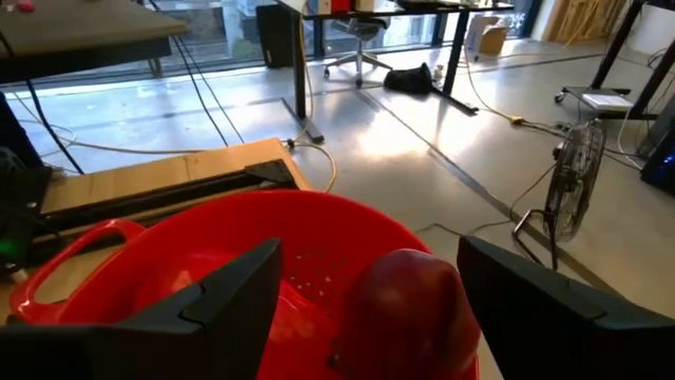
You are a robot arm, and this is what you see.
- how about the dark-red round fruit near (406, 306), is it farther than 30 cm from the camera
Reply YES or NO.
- NO
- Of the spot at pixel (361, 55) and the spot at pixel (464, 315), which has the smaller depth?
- the spot at pixel (464, 315)
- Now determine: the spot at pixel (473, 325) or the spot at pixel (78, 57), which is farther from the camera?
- the spot at pixel (78, 57)
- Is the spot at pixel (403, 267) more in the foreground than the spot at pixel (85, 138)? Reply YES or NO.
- YES
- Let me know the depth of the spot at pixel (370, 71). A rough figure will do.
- 345 cm
